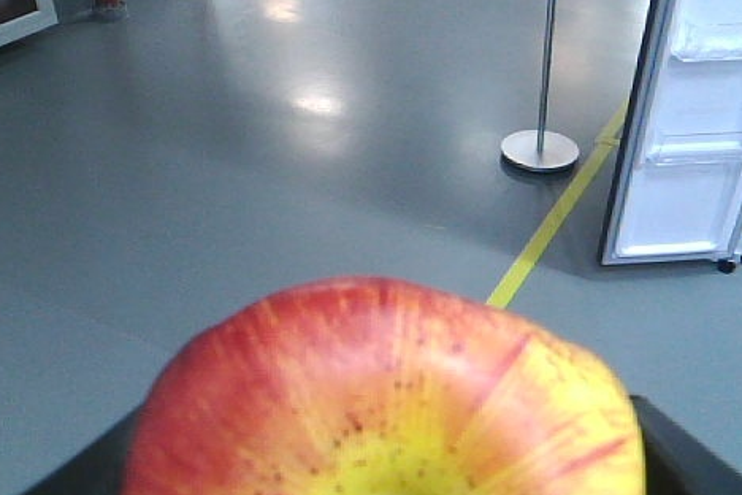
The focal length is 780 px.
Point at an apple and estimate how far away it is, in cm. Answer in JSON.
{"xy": [376, 468], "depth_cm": 8.9}
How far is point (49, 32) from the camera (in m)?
3.62
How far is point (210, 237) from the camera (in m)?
2.33
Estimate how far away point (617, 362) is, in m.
1.90
